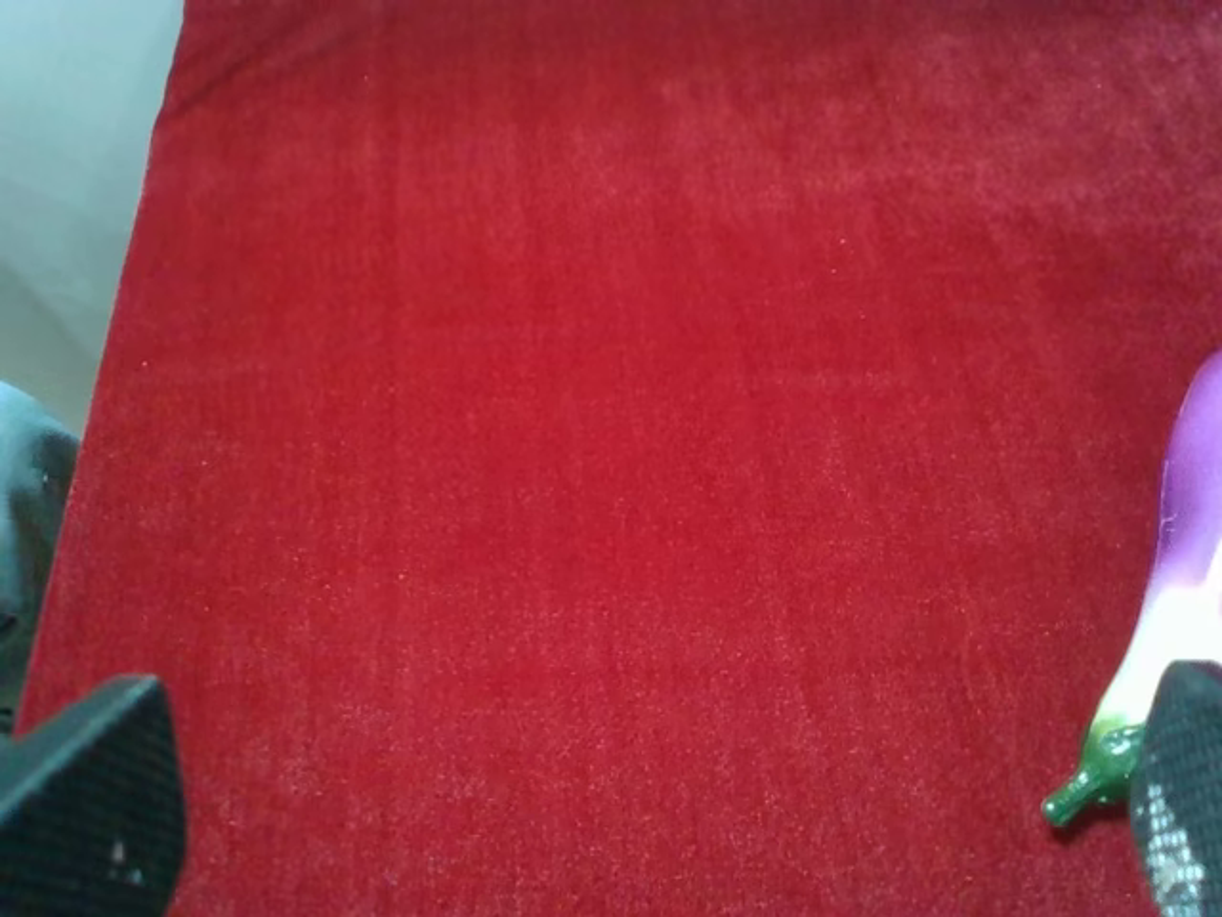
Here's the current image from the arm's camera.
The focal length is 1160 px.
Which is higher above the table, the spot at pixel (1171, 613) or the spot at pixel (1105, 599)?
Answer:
spot at pixel (1171, 613)
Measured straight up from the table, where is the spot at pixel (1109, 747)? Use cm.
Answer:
1.9
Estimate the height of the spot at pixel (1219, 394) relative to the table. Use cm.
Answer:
3.6
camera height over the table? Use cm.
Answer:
36.7
